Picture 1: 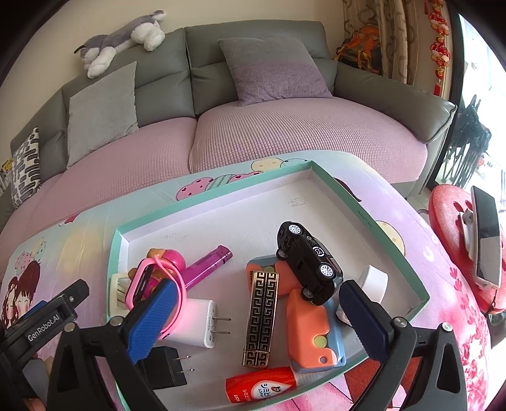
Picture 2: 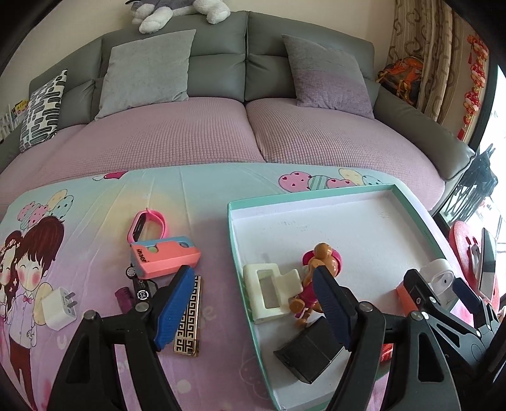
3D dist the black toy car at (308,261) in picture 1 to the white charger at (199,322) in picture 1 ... 9.9 cm
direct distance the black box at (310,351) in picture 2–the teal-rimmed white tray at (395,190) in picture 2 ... 29.9 cm
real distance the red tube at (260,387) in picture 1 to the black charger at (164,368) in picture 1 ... 7.7 cm
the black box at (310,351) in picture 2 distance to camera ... 12.5 cm
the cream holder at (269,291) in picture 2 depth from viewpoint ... 16.4 cm
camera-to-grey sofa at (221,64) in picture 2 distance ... 65.1 cm
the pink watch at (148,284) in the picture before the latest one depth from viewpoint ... 14.4 cm
